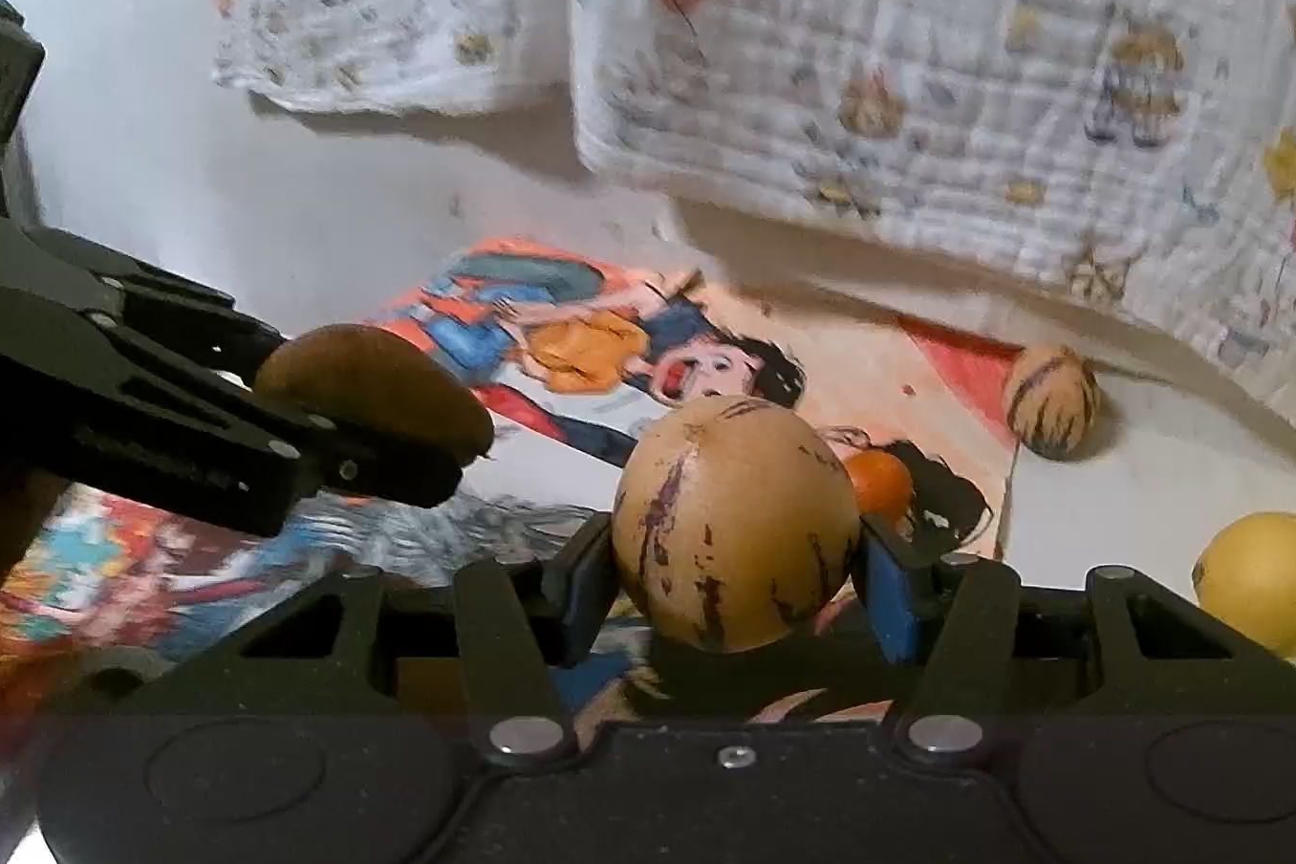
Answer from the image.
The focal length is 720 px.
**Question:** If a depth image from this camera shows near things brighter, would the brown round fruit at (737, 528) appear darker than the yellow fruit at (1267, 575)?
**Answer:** no

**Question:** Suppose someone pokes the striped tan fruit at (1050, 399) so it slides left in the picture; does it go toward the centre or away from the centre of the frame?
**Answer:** toward the centre

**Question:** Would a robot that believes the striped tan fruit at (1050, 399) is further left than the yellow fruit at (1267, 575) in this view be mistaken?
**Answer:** no

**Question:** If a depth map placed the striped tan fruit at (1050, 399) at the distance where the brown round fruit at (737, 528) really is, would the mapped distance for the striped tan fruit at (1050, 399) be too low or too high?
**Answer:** too low

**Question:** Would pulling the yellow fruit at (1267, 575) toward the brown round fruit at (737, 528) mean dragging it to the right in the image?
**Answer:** no

